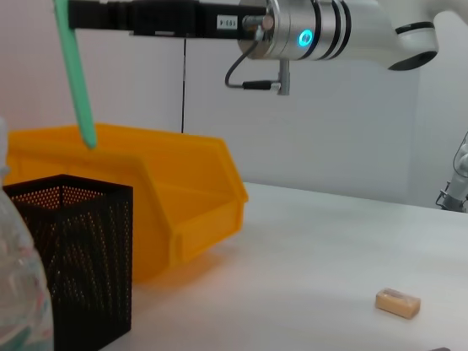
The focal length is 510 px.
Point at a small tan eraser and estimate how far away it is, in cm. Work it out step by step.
Position in the image: (394, 302)
Edge pixels: (376, 296), (418, 310)
Size in the image = √((418 − 376)² + (310 − 296)²) = 44 px
Real size ≈ 3.5 cm
Distance = focal length × real size ÷ size in the image = 510 × 3.5 ÷ 44 = 40.6 cm
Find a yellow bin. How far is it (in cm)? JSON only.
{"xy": [190, 198], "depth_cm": 55.8}
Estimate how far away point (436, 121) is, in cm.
243.2
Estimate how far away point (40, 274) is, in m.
0.187
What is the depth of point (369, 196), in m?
0.843
